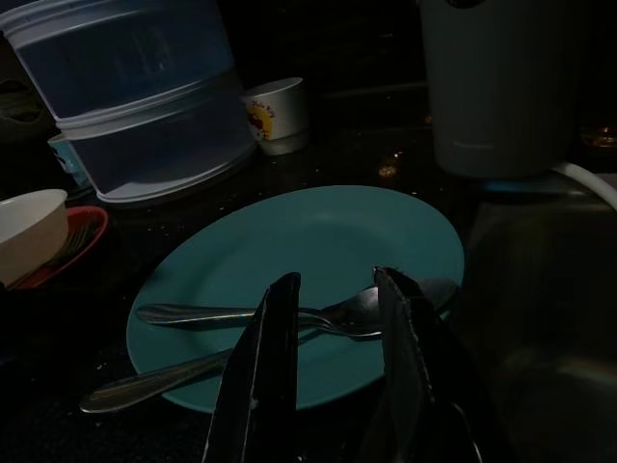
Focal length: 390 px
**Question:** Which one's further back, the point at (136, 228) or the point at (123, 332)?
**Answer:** Comparing the point at (123, 332) and the point at (136, 228), the more distant object is the point at (136, 228).

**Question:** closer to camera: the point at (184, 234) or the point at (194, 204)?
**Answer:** Between the point at (184, 234) and the point at (194, 204), the one closer to the camera is the point at (184, 234).

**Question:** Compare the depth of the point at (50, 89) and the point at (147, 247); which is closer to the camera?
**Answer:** Of the point at (50, 89) and the point at (147, 247), the shallower in depth is the point at (147, 247).

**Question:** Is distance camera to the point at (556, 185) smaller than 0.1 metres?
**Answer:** nope

